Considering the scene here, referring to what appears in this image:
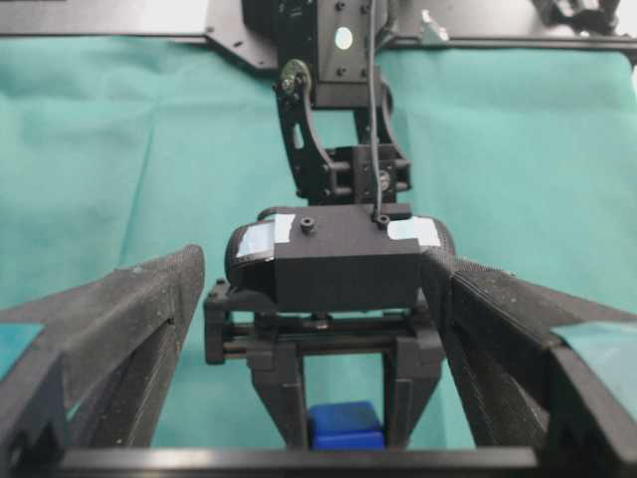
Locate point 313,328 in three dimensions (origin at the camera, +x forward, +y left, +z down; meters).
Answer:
(0.263, -0.002, 0.038)

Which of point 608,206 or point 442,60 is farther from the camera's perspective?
point 442,60

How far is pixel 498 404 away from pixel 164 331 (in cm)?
7.3

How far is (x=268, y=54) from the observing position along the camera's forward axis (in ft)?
1.984

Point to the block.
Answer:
(345, 425)

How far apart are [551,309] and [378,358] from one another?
0.329m

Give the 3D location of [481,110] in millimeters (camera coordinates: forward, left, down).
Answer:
(589, -161, -117)

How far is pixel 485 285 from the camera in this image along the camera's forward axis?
0.127 metres

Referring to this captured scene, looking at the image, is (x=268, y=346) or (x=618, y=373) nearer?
(x=618, y=373)

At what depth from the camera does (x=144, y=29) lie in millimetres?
650

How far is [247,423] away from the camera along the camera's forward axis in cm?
40.4

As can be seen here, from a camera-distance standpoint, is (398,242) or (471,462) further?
(398,242)

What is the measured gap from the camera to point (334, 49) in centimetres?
27.7

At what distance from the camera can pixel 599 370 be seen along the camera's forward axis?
9.0 cm

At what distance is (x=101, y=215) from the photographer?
0.508m

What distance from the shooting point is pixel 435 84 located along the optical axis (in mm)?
608

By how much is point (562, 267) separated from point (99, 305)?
0.438 metres

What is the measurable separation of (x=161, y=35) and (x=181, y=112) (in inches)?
4.44
